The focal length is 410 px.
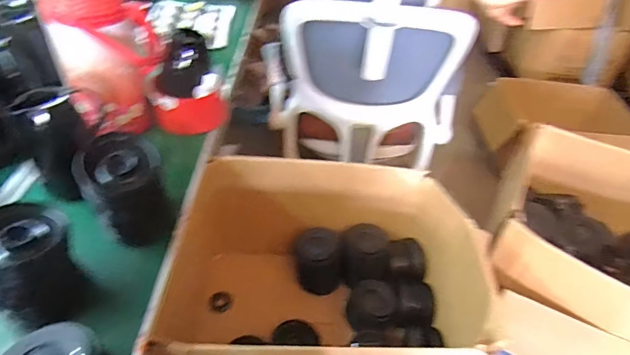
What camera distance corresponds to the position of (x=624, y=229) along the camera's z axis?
1.337 metres

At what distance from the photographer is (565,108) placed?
2.117 m

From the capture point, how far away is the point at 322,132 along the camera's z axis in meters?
1.392

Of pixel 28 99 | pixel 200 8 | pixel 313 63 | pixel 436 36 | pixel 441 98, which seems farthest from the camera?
pixel 200 8

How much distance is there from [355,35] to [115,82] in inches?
23.57

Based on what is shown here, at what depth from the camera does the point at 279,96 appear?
4.568ft

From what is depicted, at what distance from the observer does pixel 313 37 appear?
112.1cm

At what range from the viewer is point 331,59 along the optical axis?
116.5cm

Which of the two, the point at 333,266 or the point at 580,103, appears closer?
the point at 333,266

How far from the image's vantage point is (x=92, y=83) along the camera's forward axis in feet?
2.973

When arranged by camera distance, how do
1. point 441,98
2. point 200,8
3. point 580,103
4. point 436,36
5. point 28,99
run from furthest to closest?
point 580,103 → point 200,8 → point 441,98 → point 436,36 → point 28,99

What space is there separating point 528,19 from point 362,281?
80.57 inches

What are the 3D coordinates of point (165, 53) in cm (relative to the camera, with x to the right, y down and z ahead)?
(-35.1, -29.2, 95.3)

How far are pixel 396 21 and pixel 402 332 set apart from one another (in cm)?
77.4

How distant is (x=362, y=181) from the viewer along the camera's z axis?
113.7cm

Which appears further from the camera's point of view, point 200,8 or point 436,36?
point 200,8

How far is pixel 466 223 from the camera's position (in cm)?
91.9

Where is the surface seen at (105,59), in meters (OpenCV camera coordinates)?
(-0.463, -0.260, 0.900)

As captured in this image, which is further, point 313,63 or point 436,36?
point 313,63

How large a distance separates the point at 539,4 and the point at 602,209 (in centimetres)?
146.1

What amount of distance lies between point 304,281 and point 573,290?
2.156ft

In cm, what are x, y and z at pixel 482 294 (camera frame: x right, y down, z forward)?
(33.4, 23.3, 81.2)

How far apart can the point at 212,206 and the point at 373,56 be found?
23.39 inches
